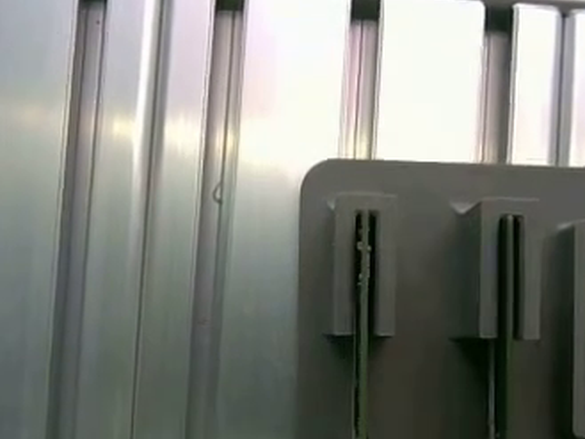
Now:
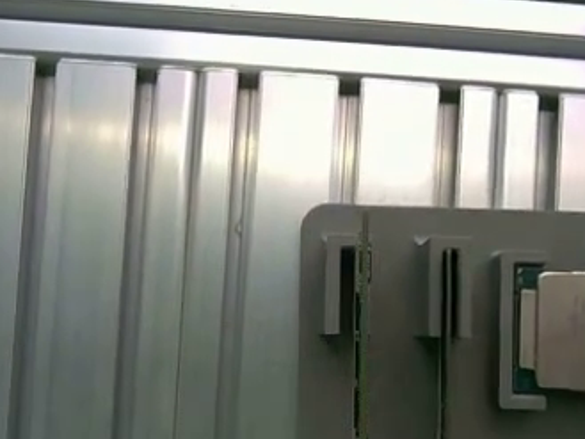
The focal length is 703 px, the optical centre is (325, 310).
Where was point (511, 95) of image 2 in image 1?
[580, 16]
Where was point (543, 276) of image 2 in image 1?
out of view
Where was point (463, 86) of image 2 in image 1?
[517, 4]
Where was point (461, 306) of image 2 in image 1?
[525, 297]
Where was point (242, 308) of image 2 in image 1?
[222, 301]
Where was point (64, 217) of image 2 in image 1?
out of view
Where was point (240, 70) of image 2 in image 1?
out of view
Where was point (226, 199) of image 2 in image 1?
[200, 155]
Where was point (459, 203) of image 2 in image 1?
[512, 161]
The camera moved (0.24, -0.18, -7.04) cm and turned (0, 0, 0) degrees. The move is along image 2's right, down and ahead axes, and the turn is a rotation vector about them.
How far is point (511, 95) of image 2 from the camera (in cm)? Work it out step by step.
Same point in image 1: (580, 16)
Lens distortion: small
Corrected for the turn = (580, 16) rotated by (0, 0, 0) degrees = (580, 16)
Parallax in y = 16 - 95 = -79 px
Pixels from centre = 16 - 310 = -294 px
Depth = (focal length * move down - pixels from centre * move ahead) / parallax = (703 * (-0.18) - (-294) * (-7.04)) / (-79) = (-126.54 - 2069.76) / (-79) = -2196.3 / (-79) = 27.8 cm
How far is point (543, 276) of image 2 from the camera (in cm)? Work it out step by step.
Same point in image 1: out of view, so can't triangulate
Depth by eye ~ 25.6 cm
